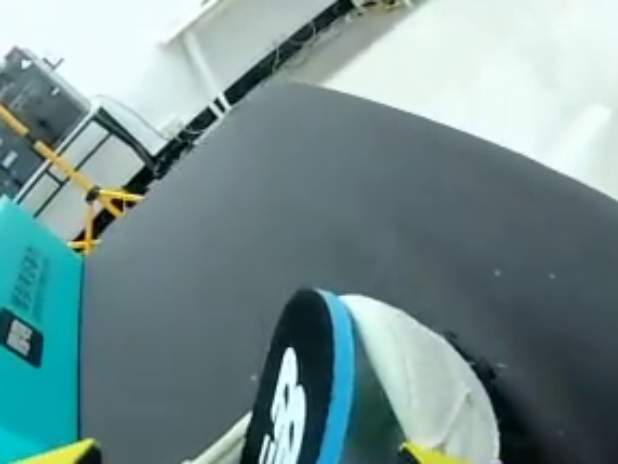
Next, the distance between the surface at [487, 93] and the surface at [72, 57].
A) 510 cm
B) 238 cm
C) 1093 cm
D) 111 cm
B

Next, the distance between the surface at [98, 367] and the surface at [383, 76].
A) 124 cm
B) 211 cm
B

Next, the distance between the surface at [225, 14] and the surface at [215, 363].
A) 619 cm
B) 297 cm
B

